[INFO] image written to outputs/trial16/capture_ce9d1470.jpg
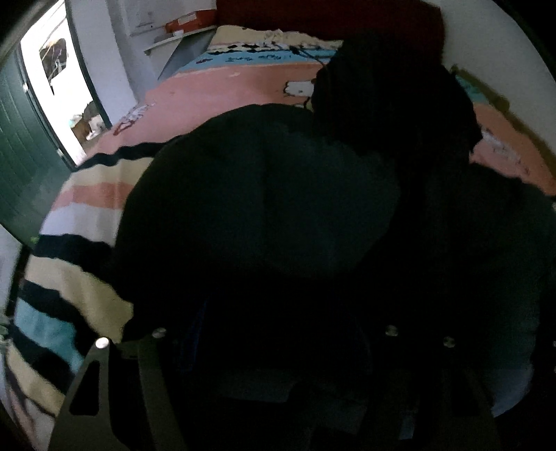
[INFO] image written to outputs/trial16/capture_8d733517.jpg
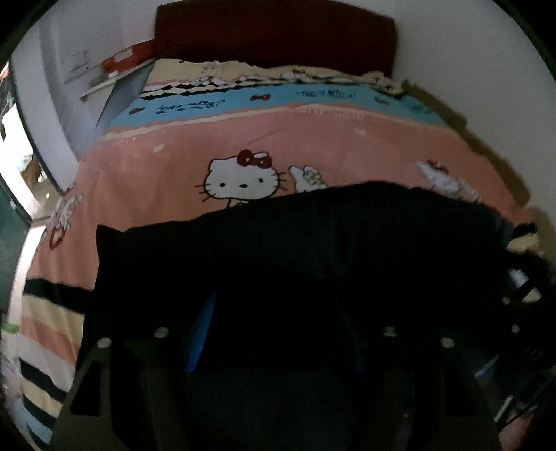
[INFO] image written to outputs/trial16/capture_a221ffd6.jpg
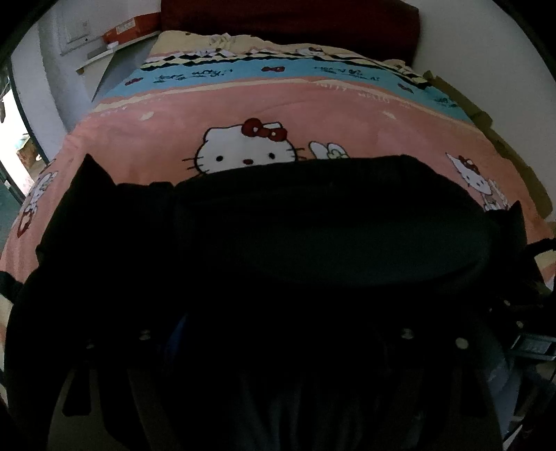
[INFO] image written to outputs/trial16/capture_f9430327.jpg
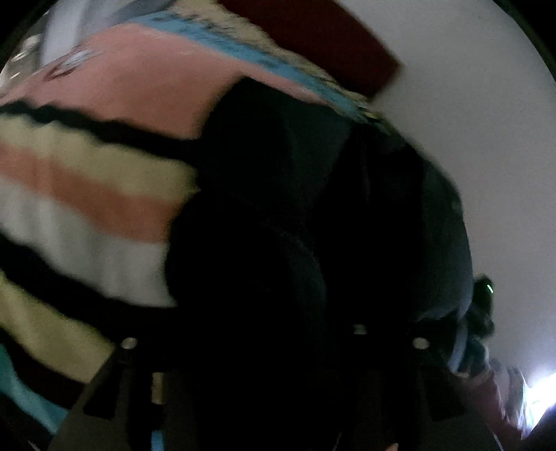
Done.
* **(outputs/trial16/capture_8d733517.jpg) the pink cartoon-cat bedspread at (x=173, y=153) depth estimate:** 0.421 metres.
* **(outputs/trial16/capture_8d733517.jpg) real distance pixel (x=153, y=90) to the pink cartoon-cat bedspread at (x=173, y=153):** 0.667 metres.
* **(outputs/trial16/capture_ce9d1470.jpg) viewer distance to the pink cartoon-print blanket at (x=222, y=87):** 0.386 metres.
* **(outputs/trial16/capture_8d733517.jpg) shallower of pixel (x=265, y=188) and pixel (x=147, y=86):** Pixel (x=265, y=188).
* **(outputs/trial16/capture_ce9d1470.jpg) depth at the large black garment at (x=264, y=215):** 0.134 metres.
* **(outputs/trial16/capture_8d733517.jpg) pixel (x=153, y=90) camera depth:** 0.712 metres.
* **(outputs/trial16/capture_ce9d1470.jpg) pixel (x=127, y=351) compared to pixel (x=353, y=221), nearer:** Pixel (x=127, y=351).
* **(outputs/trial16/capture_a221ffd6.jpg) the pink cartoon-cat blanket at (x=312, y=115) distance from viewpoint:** 0.354 metres.
